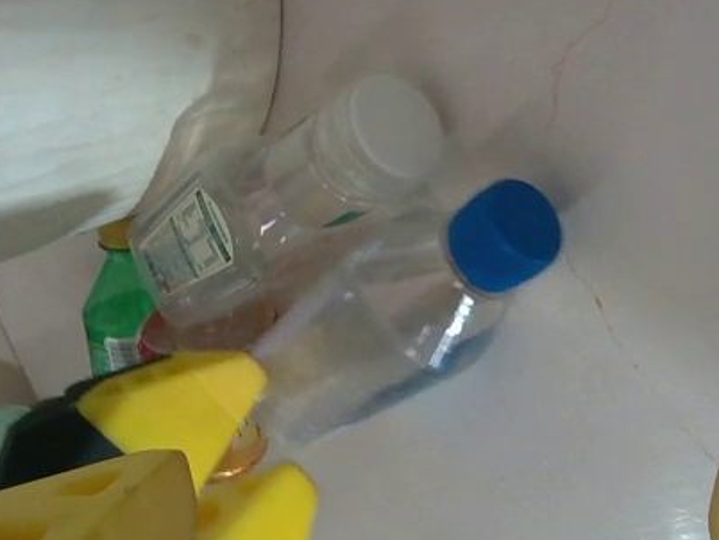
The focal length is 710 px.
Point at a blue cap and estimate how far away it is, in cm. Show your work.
Location: (505, 236)
Endpoints: (456, 268), (552, 204)
Size in pixels = √((552 − 456)² + (268 − 204)²) = 115 px
True size ≈ 3.4 cm
Distance = focal length × true size / size in pixels = 710 × 3.4 / 115 = 21.0 cm
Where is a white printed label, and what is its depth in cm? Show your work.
Location: (186, 249)
Endpoints: (170, 213), (203, 278)
Size in pixels = √((203 − 170)² + (278 − 213)²) = 73 px
True size ≈ 3.0 cm
Distance = focal length × true size / size in pixels = 710 × 3.0 / 73 = 29.2 cm
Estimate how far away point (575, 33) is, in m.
0.207
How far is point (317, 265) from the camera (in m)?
0.254
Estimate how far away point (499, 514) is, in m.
0.291
